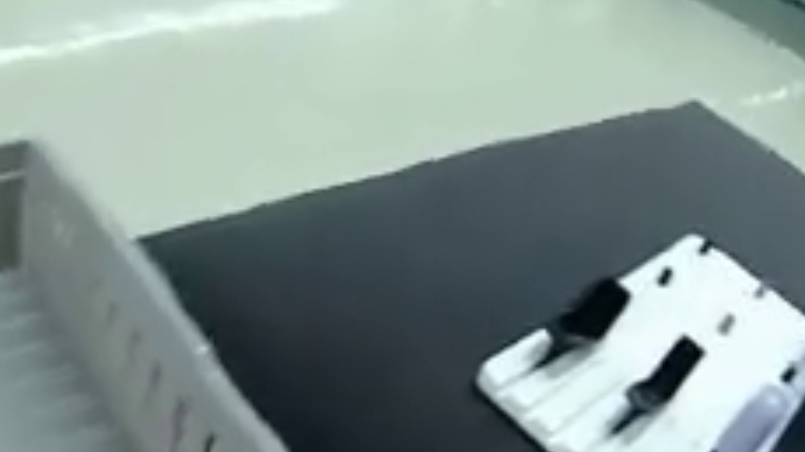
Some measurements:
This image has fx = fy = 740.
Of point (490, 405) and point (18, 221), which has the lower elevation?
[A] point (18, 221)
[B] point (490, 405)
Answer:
B
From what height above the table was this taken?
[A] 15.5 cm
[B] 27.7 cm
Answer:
B
